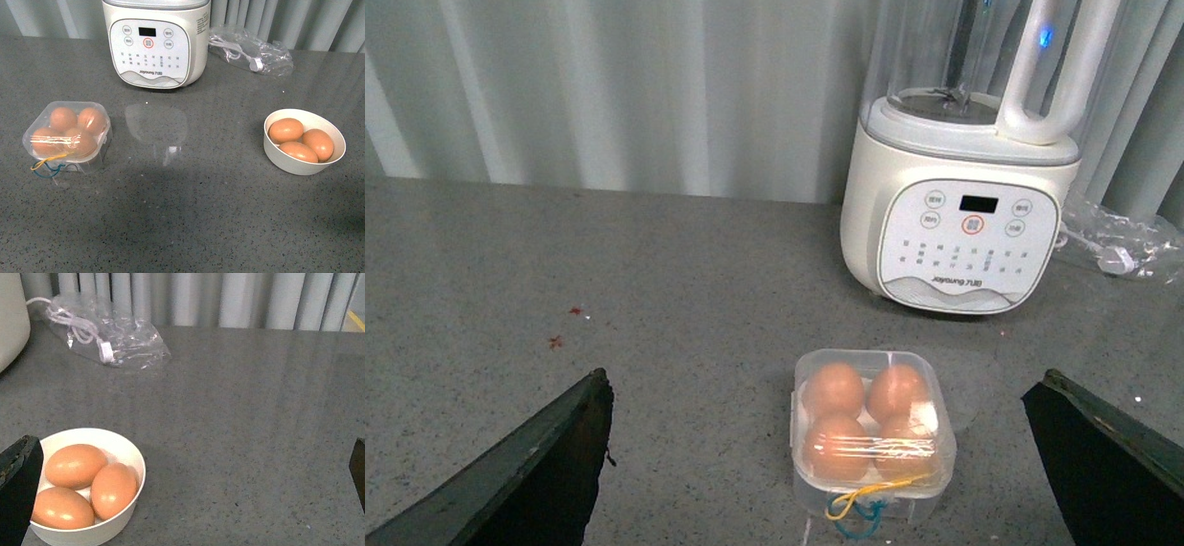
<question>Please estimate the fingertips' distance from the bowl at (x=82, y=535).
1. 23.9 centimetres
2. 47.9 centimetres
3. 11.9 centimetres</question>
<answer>1. 23.9 centimetres</answer>
